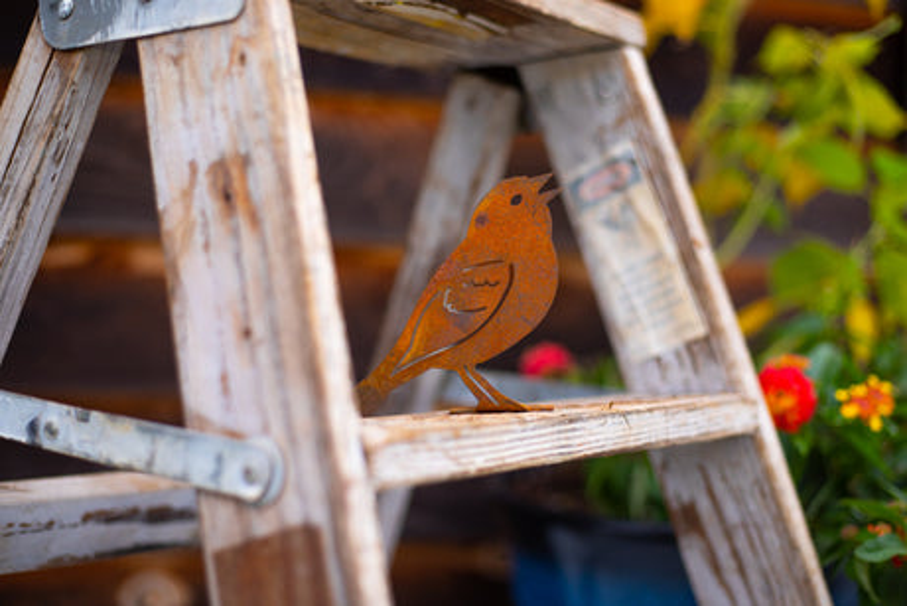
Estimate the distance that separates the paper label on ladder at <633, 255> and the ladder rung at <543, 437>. Somewhere around 6.5 inches.
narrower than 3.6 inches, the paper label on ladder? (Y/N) Y
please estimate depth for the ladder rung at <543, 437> The depth is 17.7 inches.
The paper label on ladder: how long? around 3.7 inches
